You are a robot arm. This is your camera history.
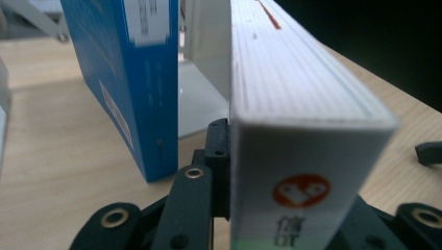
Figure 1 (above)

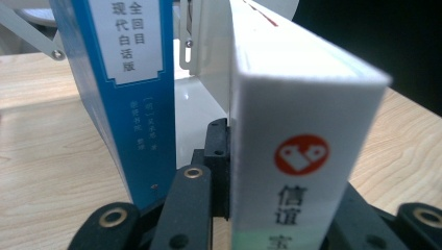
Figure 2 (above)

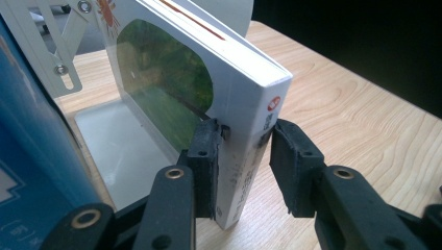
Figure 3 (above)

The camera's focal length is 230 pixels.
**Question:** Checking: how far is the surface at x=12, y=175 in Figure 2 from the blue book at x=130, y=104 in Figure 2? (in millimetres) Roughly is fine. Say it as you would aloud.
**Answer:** one hundred sixty millimetres

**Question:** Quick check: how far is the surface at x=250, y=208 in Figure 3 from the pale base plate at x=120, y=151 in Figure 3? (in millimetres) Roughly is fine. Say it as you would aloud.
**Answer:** one hundred twenty-two millimetres

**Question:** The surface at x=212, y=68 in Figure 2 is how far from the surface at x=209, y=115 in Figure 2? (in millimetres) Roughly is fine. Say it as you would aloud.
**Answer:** fifty-six millimetres

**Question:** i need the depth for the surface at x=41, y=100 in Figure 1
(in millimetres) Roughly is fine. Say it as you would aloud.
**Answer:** two hundred thirty-three millimetres

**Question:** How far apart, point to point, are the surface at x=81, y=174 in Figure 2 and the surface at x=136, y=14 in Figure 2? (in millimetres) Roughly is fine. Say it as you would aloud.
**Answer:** one hundred sixty-one millimetres

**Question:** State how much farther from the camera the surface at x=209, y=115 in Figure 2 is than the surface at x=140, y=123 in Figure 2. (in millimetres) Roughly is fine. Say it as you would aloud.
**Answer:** one hundred fifty-six millimetres

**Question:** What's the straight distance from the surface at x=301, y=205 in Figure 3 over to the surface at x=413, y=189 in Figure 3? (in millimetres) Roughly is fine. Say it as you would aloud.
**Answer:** two hundred eight millimetres

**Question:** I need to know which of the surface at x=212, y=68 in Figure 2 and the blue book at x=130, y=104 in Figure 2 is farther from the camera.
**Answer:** the surface at x=212, y=68 in Figure 2

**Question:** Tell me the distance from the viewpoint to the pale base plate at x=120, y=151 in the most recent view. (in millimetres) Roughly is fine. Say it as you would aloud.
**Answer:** one hundred ninety-nine millimetres

